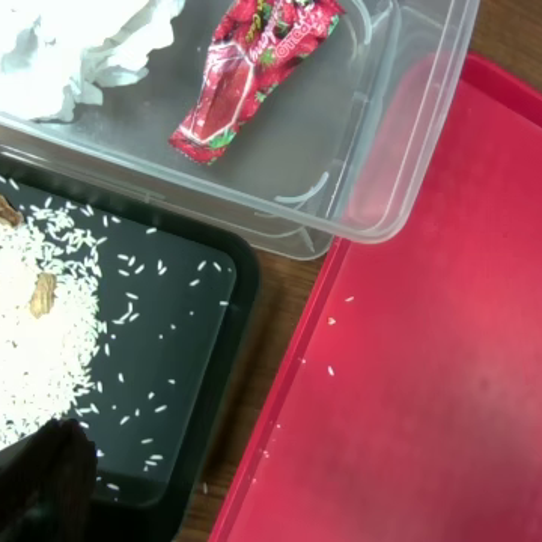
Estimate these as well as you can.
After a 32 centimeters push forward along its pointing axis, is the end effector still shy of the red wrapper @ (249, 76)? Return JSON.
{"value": false}

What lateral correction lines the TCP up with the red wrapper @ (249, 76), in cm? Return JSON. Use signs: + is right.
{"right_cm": -4.6}

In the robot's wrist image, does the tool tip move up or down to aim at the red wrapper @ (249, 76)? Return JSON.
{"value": "up"}

